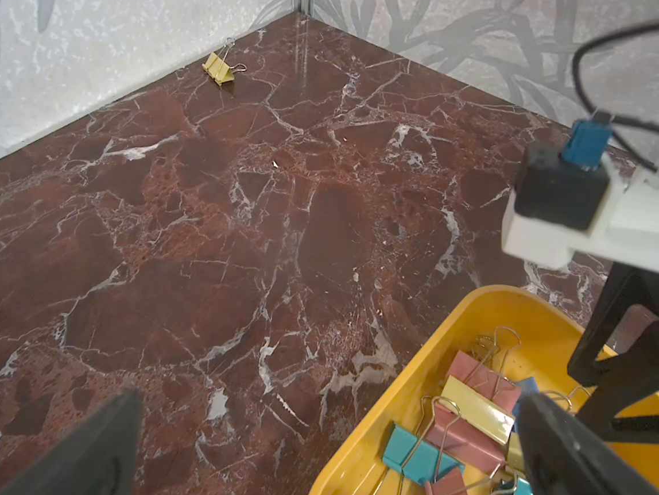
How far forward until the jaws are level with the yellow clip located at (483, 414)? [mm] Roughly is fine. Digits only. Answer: 119
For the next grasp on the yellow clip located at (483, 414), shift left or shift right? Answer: right
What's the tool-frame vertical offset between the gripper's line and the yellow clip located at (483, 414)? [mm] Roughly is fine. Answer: down 169
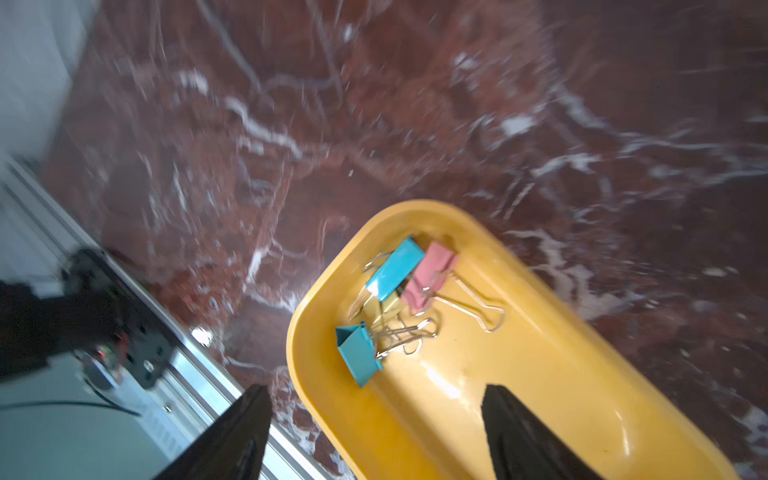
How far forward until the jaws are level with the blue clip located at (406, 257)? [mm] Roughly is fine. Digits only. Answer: 121
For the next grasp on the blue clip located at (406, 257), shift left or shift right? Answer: right
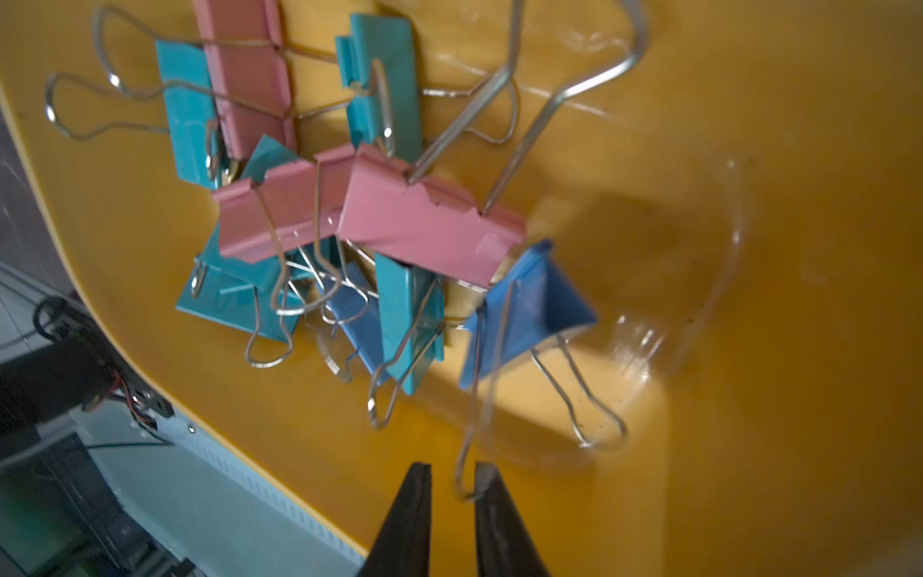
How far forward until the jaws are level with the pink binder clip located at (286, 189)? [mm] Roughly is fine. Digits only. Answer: 53
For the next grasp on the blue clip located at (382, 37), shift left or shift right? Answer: left
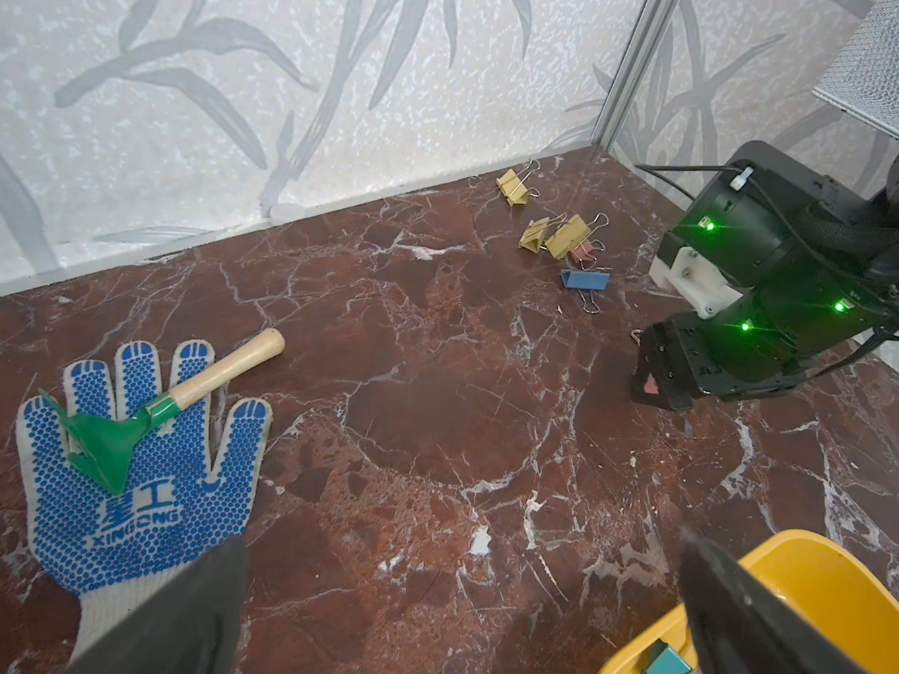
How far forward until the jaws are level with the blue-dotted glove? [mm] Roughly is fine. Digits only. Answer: 120
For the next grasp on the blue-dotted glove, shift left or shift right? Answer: left
